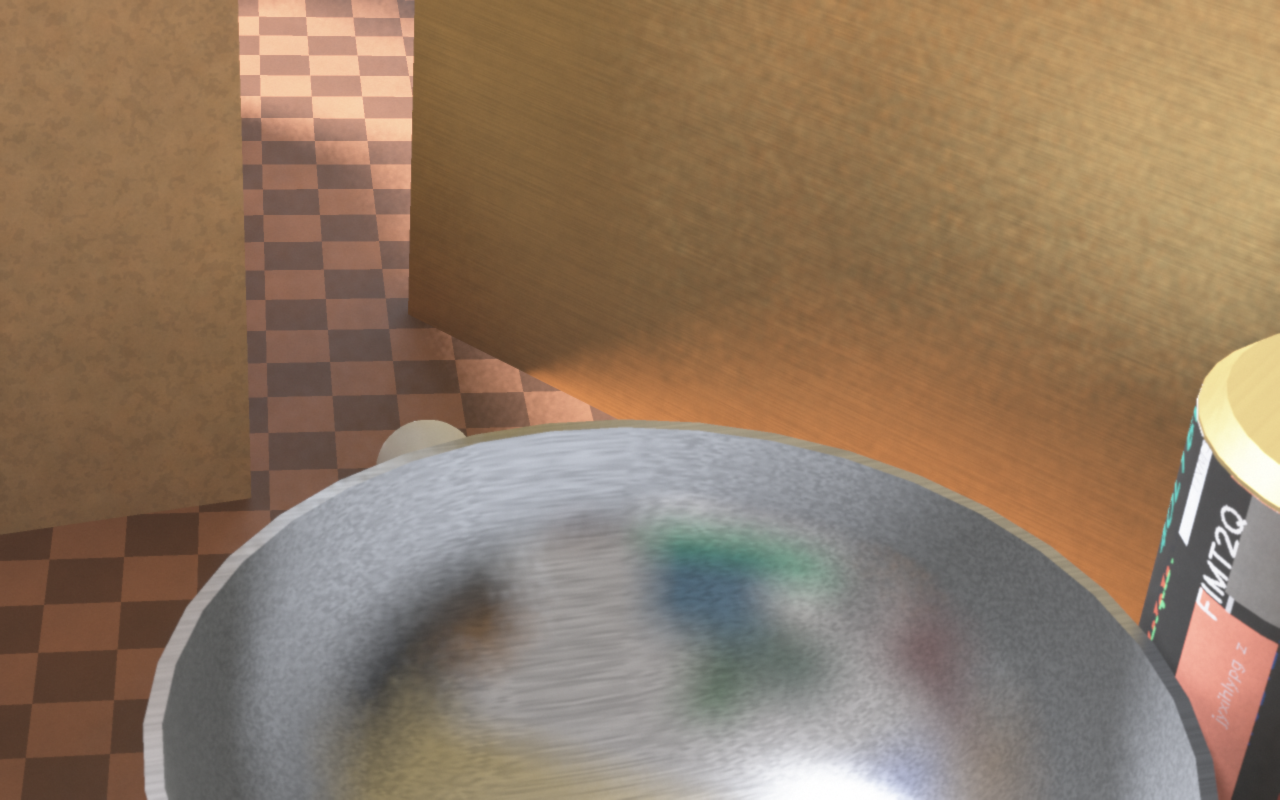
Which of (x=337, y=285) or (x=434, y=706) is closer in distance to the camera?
(x=434, y=706)

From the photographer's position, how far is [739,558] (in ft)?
1.440

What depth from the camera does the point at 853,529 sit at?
431 mm

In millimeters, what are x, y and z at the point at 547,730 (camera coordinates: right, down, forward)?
(-19, 67, 429)

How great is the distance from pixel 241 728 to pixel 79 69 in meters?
0.144

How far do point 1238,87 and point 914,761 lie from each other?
0.145 meters

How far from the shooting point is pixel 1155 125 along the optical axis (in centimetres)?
41.9

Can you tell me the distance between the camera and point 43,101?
0.436m

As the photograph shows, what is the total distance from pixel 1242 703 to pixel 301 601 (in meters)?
0.172

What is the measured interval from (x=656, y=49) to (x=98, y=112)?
12.9 cm

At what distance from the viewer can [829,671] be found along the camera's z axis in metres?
0.432

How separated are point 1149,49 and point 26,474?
10.32 inches

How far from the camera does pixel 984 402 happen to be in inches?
18.58

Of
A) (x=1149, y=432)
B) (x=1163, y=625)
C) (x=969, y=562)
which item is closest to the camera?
(x=1163, y=625)

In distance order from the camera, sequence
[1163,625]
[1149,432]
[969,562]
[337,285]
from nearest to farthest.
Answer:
1. [1163,625]
2. [969,562]
3. [1149,432]
4. [337,285]

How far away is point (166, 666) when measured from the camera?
35.8 centimetres

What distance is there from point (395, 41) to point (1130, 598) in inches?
14.70

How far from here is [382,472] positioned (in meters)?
0.411

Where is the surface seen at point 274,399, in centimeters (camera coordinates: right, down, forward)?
(-9.4, 0.0, 54.3)

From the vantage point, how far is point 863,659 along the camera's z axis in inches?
16.95

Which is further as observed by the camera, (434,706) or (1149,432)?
(1149,432)

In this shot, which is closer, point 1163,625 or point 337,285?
point 1163,625

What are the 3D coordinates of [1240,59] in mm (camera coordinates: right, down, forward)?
(114, -64, 402)
